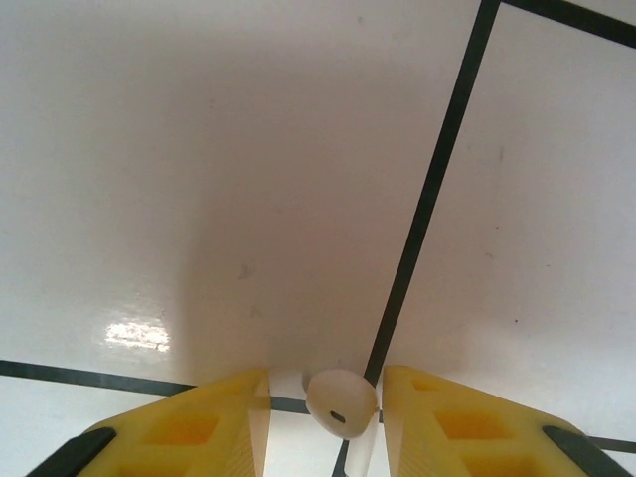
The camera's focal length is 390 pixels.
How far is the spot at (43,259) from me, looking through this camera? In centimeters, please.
8.0
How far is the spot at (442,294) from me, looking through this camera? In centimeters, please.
9.4
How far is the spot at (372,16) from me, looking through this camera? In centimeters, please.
7.4
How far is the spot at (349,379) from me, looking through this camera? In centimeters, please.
9.5
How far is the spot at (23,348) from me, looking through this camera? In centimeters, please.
8.5
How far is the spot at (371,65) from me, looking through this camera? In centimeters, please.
7.7
